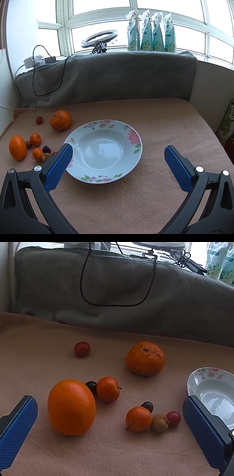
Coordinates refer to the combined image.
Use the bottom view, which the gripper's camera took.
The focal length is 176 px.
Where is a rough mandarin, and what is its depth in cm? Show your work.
Position in the image: (145, 359)
Opposite edges: (128, 353), (164, 365)
Apparent size = √((164 − 128)² + (365 − 353)²) = 38 px
True size ≈ 7.2 cm
Depth = focal length × true size / apparent size = 176 × 7.2 / 38 = 33.3 cm
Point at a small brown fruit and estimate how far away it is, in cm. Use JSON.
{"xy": [159, 423], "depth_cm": 22.4}
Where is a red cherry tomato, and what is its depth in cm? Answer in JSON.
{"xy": [81, 349], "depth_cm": 35.1}
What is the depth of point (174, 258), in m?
0.49
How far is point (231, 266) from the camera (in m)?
0.48
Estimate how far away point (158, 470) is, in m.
0.18
